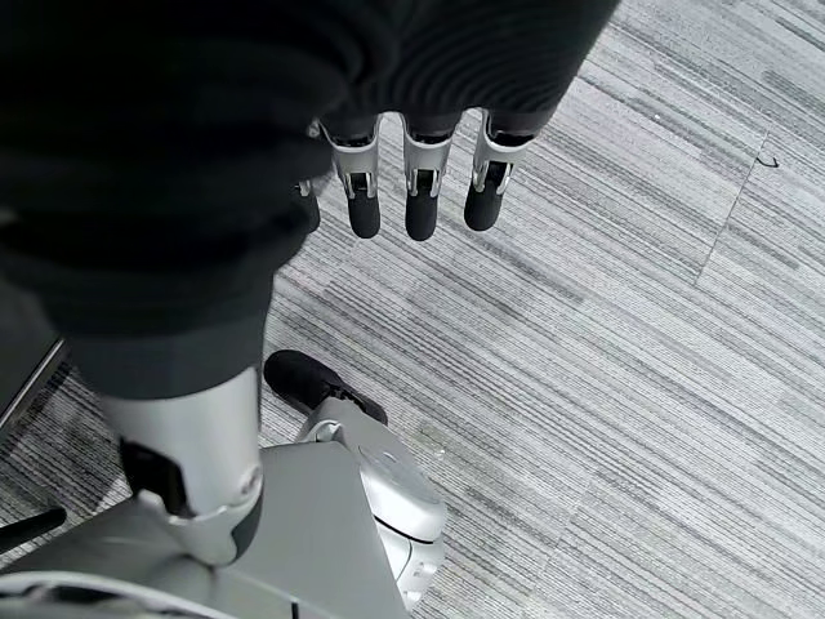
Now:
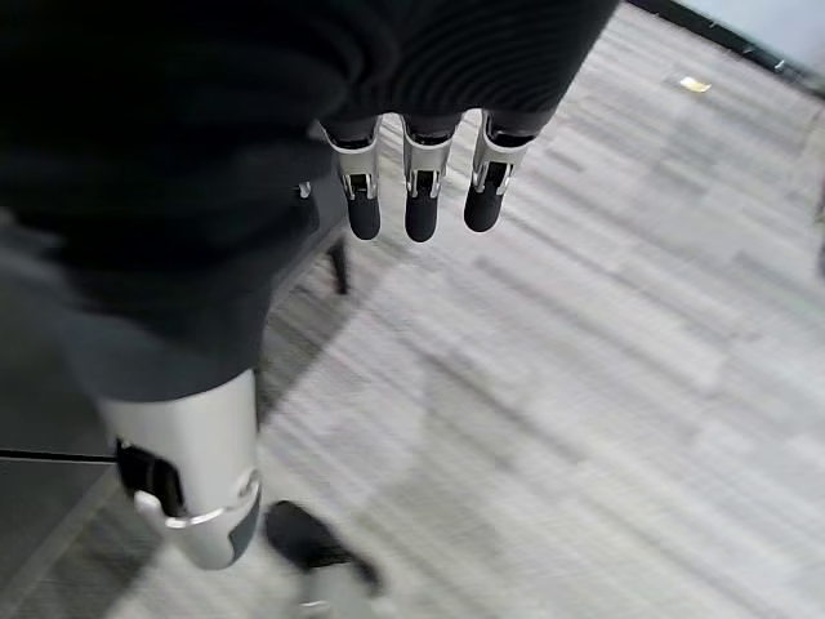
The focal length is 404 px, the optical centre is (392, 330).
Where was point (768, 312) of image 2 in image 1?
[798, 142]
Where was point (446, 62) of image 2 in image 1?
on the gripper
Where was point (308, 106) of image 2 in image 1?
on the gripper
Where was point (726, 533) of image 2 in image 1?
[734, 362]
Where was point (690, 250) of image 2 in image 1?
[721, 74]
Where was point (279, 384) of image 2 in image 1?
hidden
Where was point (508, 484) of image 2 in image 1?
[517, 327]
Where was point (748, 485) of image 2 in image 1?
[760, 317]
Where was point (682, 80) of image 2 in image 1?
out of view
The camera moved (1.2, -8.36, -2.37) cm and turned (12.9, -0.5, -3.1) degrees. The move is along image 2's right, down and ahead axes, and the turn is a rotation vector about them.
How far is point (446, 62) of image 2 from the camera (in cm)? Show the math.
In image 1: it moves with the camera, so can't triangulate
Estimated depth ≈ 7.0 cm
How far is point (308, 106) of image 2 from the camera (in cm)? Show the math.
In image 1: it moves with the camera, so can't triangulate
Estimated depth ≈ 6.0 cm
